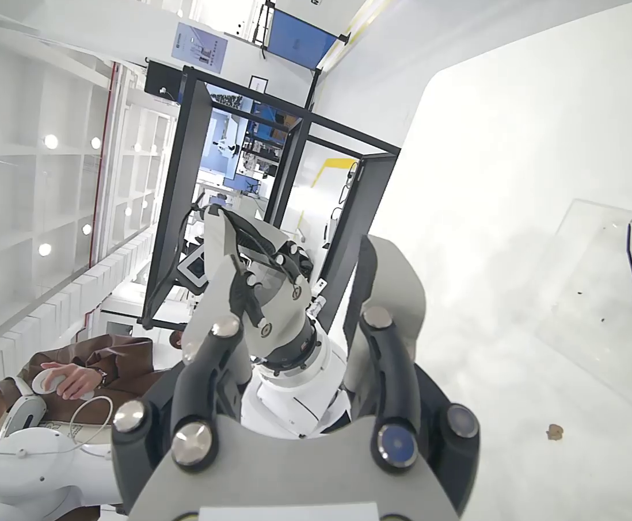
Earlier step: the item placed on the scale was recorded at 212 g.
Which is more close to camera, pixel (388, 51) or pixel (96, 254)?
Pixel (388, 51)
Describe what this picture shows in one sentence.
A wrist camera looks past a grey and black gripper at a white surface with a small brown bit and a faint clear sheet on it, with another robot arm, a black frame and a person in a bright room beyond.
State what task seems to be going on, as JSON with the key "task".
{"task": "unclear, possibly clearing or picking up items from a white surface"}
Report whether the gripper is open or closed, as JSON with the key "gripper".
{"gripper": "open"}
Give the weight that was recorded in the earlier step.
212 g
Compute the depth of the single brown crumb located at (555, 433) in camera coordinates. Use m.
0.2 meters
